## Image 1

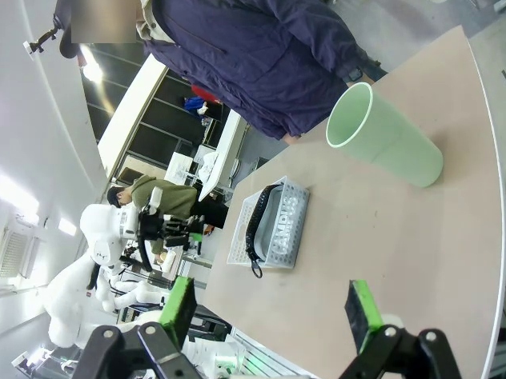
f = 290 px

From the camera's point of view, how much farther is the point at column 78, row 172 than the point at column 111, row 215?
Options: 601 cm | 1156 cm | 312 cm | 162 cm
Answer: 312 cm
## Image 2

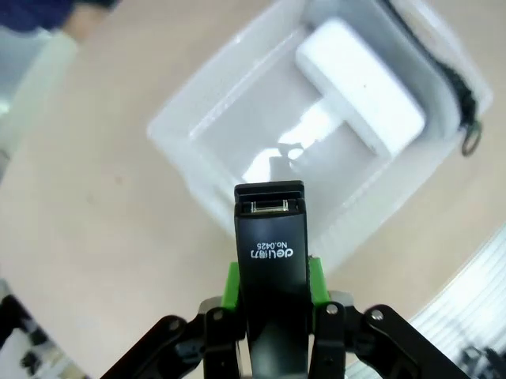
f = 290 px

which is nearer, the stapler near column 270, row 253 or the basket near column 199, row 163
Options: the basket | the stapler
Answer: the stapler
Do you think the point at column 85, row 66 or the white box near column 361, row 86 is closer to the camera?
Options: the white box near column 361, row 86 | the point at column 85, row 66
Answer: the white box near column 361, row 86
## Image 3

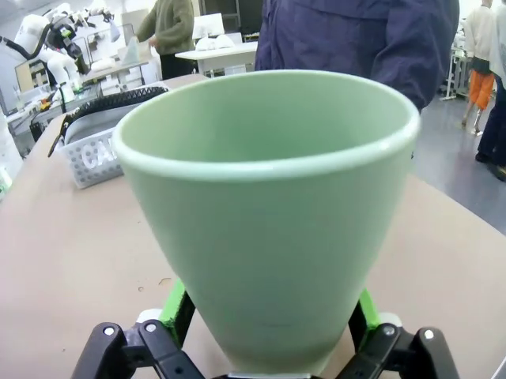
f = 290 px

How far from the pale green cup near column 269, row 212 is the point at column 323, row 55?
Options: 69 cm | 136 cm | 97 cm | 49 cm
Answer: 49 cm
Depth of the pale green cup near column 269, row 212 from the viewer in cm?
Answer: 6 cm
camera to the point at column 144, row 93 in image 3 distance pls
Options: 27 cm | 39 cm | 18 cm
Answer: 39 cm
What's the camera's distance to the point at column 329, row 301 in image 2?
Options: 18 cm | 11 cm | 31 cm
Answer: 11 cm
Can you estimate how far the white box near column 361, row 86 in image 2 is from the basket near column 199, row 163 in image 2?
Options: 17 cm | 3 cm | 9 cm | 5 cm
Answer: 17 cm
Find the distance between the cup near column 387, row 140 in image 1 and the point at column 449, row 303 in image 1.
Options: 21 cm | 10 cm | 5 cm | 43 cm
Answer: 21 cm
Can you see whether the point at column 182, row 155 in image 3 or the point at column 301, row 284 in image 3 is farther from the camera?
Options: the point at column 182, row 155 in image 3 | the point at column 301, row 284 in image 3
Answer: the point at column 182, row 155 in image 3
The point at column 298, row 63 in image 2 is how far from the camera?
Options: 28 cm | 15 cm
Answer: 28 cm
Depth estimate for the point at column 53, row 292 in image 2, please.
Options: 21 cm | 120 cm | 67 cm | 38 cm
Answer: 38 cm
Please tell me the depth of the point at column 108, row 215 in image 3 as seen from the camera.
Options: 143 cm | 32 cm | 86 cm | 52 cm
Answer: 32 cm
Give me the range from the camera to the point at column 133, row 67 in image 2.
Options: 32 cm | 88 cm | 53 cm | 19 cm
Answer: 32 cm
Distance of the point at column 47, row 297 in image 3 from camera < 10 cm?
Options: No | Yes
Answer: No
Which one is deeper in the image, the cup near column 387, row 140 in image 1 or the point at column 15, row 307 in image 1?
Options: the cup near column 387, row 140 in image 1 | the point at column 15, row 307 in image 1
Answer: the point at column 15, row 307 in image 1
